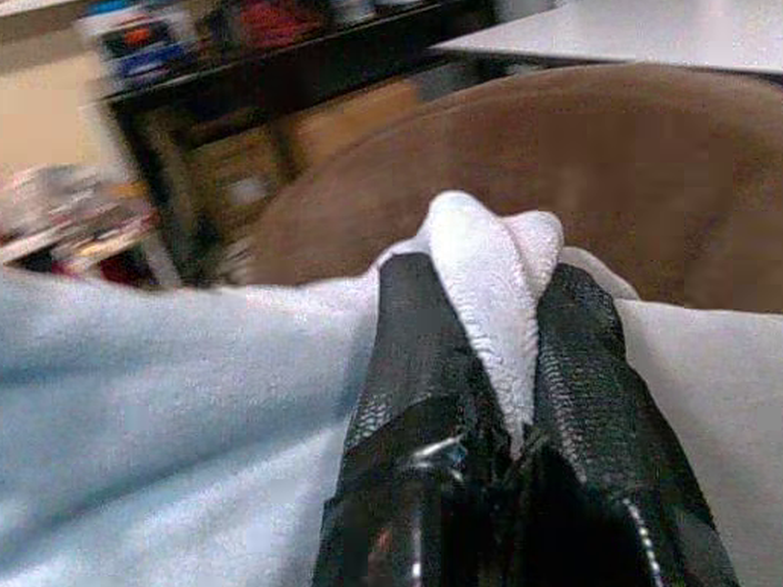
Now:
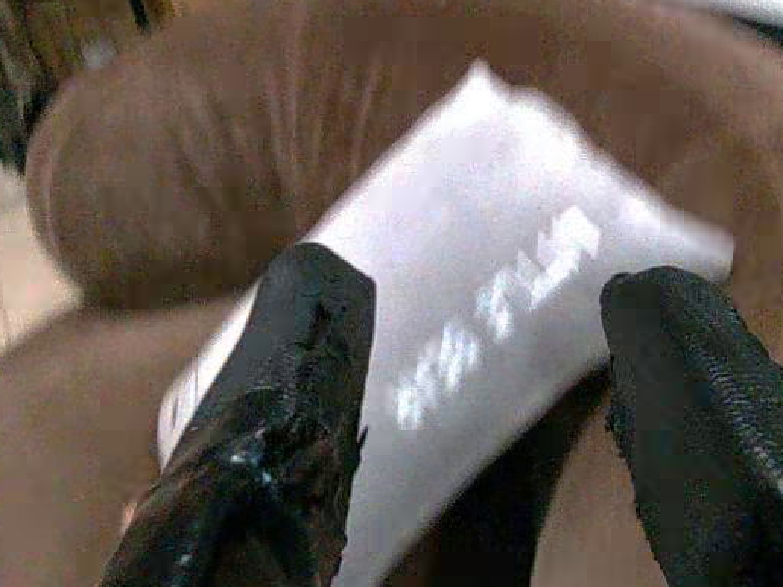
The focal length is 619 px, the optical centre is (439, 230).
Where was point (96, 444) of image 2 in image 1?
hidden
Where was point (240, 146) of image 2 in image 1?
[406, 230]
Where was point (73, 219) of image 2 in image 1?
hidden
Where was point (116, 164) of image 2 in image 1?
[315, 252]
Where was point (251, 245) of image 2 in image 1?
hidden
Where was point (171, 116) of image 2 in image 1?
[353, 212]
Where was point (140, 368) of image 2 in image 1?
hidden
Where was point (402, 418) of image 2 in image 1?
hidden
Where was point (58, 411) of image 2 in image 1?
hidden
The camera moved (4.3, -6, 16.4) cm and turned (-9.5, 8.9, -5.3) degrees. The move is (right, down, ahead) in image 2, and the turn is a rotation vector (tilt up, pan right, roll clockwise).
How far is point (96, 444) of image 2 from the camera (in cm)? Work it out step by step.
Same point in image 1: hidden, so can't triangulate
Estimated depth ≈ 55.1 cm
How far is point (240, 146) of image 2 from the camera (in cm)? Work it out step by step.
Same point in image 1: (406, 230)
Lens distortion: small
With the camera's turn undone = (406, 230) rotated by (9.5, -8.9, 5.3) degrees = (312, 118)
Disparity in x = 312 − 240 = 72 px
Pixels from centre = 312 − 439 = -127 px
Depth = (focal length × move right − pixels from centre × move ahead) ÷ disparity = (619 × 4.3 − (-127) × 16.4) ÷ 72 = (2661.7 − (-2082.8)) ÷ 72 = 4744.5 ÷ 72 = 65.9 cm
